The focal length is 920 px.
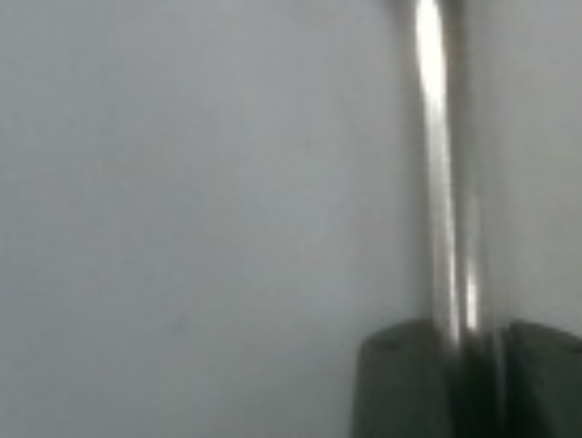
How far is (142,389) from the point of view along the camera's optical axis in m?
0.11

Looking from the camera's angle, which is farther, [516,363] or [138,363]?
[138,363]

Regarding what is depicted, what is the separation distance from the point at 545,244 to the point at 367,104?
26 millimetres

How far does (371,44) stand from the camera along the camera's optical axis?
108 millimetres

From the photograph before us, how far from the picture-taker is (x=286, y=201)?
109 millimetres

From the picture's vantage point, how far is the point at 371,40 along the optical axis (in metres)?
0.11

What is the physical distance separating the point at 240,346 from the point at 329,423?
14mm

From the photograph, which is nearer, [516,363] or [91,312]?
[516,363]

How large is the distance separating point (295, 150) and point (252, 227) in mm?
10

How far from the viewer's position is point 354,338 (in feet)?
0.36

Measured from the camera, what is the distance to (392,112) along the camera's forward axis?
10.8 centimetres

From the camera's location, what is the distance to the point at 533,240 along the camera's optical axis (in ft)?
0.35

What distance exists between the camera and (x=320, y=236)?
0.357ft

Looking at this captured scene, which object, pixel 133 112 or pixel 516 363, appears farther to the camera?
pixel 133 112

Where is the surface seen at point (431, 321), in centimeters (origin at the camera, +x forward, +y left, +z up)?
(10.3, -1.6, -1.1)

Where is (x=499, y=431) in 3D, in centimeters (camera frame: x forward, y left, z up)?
(9.1, -2.1, -2.2)

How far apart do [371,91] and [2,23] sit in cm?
4.2

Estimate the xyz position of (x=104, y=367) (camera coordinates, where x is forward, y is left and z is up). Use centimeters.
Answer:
(11.1, 2.2, -1.8)

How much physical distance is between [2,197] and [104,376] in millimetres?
24

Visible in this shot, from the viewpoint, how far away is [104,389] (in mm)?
111

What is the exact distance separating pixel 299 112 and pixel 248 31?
0.01 meters
